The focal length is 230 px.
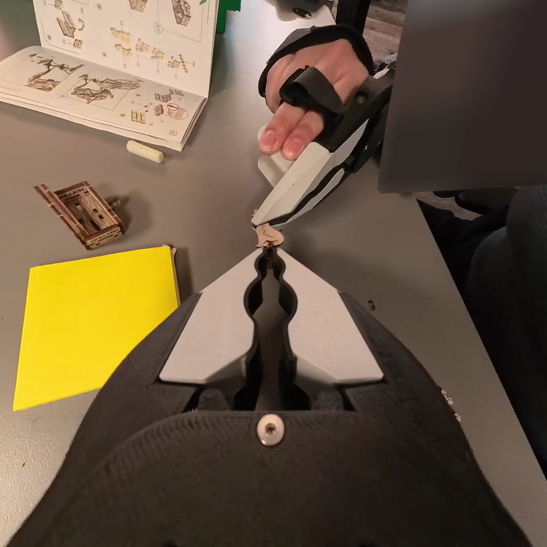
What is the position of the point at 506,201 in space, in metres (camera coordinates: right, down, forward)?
(0.397, -0.122, 0.391)

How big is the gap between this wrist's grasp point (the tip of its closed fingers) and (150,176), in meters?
0.127

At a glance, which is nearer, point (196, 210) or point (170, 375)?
point (170, 375)

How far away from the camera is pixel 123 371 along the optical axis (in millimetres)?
66

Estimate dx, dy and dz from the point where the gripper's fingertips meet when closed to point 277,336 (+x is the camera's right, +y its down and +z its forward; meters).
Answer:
(0.002, 0.058, 0.003)

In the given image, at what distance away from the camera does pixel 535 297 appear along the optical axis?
0.206 m

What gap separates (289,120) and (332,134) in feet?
0.103

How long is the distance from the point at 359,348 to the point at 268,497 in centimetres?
4.5

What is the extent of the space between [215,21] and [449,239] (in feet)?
1.318

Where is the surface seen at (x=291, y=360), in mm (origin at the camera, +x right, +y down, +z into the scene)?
(6, 27, 71)

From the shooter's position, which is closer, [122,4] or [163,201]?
[163,201]

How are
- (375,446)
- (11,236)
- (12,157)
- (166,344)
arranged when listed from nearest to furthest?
(375,446)
(166,344)
(11,236)
(12,157)

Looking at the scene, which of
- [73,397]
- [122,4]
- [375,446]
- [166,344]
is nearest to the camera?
[375,446]

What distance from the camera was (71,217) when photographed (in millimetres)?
133

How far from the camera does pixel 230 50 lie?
0.302 meters

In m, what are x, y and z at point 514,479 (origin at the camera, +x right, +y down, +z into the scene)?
(0.154, 0.131, 0.146)

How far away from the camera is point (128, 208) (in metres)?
0.173

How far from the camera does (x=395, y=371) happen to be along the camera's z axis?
0.218 ft

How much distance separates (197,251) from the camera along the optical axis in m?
0.170

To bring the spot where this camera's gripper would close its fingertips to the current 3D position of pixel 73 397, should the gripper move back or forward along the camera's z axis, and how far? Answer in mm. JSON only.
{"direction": "back", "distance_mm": 33}

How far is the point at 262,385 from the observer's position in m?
0.140

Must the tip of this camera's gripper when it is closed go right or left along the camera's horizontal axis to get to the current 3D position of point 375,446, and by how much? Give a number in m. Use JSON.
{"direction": "right", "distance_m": 0.021}

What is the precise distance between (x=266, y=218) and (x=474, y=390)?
7.66 inches

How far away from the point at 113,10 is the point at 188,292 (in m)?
0.278

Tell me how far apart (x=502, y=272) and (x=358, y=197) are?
0.575 ft

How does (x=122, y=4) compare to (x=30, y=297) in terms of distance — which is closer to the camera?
(x=30, y=297)

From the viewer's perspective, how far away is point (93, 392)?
0.122 meters
